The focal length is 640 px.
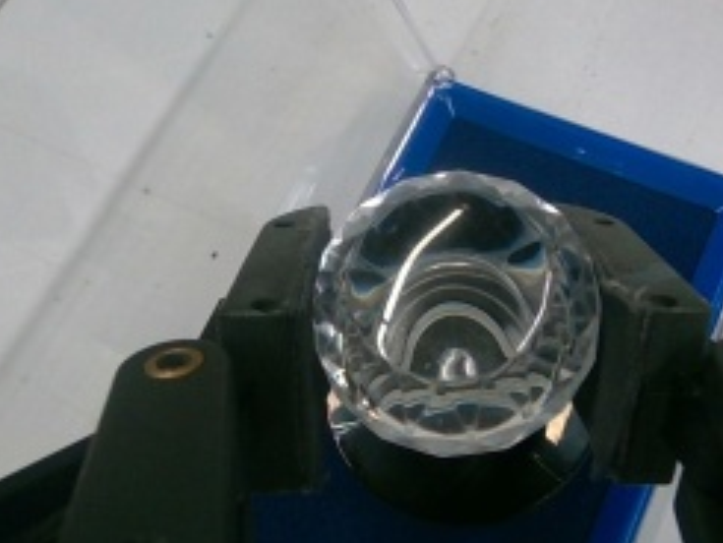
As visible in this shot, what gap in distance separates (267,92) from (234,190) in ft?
0.104

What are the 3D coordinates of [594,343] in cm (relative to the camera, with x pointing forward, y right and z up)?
(8.9, 3.3, -1.0)

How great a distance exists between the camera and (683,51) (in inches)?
6.72

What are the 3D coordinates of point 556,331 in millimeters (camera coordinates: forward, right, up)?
(90, 28, -9)

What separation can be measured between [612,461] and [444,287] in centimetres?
3.6

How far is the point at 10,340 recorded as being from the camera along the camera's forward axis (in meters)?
0.177

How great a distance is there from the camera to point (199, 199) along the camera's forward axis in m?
0.182

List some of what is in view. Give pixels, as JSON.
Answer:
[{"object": "clear faceted knob", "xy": [452, 314]}]

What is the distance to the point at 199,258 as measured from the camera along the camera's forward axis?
0.175 meters

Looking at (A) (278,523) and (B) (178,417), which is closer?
(B) (178,417)

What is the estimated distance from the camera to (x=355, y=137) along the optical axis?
180 mm

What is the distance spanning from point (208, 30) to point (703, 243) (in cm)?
15.4

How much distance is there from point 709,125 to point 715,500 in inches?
4.79

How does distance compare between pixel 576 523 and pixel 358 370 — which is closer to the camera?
pixel 358 370

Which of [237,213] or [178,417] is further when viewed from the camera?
[237,213]

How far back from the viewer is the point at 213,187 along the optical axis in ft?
0.598

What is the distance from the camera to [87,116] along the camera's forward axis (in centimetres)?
19.8

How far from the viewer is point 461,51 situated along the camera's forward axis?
0.183m
